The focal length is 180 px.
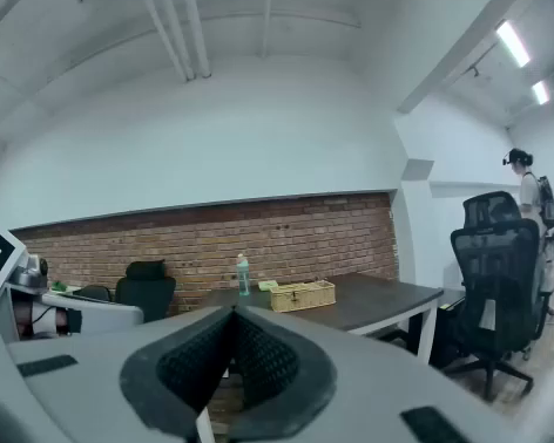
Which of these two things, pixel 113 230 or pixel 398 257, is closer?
pixel 113 230

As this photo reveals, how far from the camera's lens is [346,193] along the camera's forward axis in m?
1.507

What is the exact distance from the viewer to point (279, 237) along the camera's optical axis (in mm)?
1424

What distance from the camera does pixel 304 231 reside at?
4.807ft

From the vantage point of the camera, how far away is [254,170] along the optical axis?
1.327m

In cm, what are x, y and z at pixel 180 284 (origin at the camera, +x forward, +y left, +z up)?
(123.1, 76.0, -51.6)

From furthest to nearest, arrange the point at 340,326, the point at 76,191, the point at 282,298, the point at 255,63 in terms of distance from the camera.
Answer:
the point at 255,63
the point at 76,191
the point at 282,298
the point at 340,326

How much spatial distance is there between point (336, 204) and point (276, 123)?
86.2 centimetres

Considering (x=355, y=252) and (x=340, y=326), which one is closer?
(x=340, y=326)

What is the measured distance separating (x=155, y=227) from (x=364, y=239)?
5.942ft

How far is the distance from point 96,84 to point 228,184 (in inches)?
90.73

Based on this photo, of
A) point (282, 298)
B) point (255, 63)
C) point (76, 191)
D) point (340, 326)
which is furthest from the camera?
point (255, 63)

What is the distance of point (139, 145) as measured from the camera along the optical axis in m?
1.182

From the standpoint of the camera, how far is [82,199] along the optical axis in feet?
3.333

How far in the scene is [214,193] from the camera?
1249 mm

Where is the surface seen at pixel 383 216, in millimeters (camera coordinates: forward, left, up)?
(1612, -1004, 48)

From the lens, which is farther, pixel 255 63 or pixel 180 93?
pixel 255 63

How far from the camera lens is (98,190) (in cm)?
106.1

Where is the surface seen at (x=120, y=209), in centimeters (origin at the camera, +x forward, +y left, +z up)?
(109.0, 126.4, 10.4)

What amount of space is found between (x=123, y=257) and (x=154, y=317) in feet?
2.260

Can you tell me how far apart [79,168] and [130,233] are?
37.43 inches

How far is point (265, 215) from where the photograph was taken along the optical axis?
143.0 centimetres

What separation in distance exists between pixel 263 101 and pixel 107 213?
1718mm
